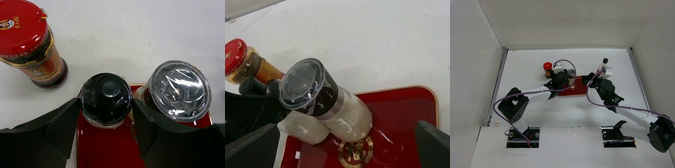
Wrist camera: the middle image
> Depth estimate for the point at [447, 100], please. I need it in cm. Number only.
30.9
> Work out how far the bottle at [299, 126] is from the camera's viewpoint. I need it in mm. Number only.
338
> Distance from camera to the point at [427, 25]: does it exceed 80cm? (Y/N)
N
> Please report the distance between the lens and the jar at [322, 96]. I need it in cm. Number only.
26.1
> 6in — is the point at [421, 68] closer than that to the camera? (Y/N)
N
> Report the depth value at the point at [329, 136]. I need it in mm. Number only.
378
